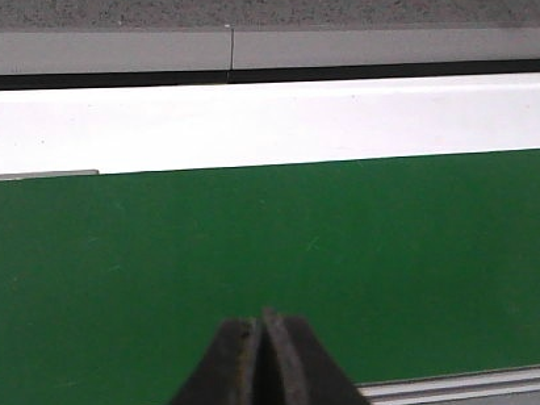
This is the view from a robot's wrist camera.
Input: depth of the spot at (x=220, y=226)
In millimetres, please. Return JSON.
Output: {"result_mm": 356}
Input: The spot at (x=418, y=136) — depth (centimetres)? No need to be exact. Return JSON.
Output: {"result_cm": 53}
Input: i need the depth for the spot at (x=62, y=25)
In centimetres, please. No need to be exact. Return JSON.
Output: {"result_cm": 50}
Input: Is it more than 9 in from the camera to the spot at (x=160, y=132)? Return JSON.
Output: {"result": true}
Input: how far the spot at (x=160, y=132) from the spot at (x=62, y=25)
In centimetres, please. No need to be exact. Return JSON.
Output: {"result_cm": 11}
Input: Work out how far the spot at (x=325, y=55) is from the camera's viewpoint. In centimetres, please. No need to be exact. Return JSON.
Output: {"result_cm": 56}
